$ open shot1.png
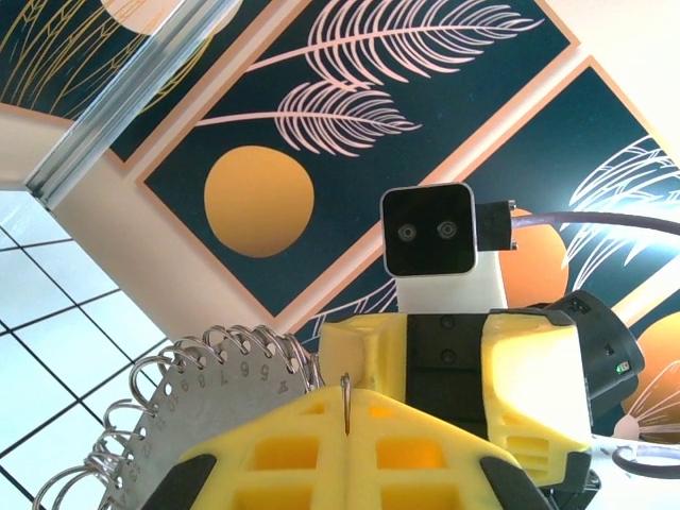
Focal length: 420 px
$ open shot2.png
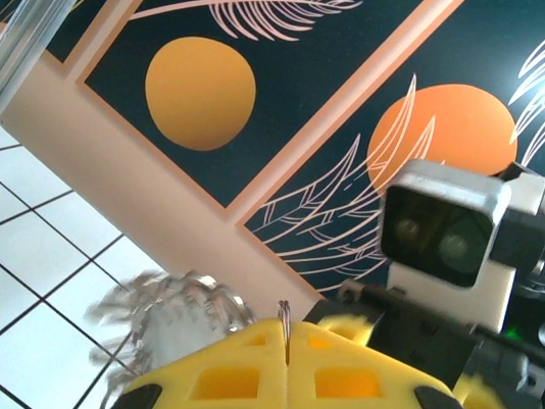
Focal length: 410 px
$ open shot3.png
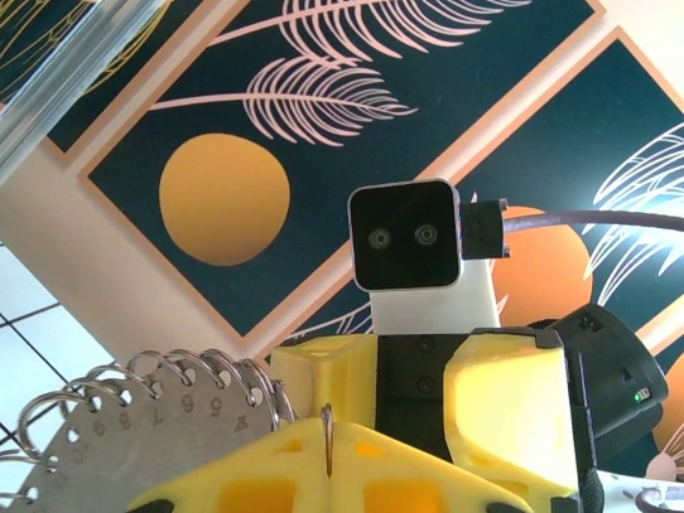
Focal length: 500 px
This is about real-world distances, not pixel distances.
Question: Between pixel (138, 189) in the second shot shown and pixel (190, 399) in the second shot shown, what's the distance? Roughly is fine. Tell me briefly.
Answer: 67 cm or so.

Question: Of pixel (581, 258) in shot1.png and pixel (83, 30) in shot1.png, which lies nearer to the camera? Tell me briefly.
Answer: Pixel (83, 30) in shot1.png.

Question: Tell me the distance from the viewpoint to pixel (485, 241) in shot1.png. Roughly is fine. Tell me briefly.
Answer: 19 cm or so.

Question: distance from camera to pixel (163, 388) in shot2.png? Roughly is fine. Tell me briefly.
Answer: Depth: 6 cm.

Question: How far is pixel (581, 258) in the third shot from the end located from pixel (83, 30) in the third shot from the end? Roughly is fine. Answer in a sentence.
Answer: My estimate is 76 cm.

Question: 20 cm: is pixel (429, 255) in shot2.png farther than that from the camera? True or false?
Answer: False

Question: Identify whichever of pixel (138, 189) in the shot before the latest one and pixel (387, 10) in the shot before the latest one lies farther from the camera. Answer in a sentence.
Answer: My answer is pixel (138, 189) in the shot before the latest one.

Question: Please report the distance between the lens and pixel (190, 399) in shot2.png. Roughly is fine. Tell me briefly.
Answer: Somewhere near 6 cm.

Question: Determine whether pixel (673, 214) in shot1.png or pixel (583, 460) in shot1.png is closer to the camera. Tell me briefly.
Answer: Pixel (583, 460) in shot1.png.

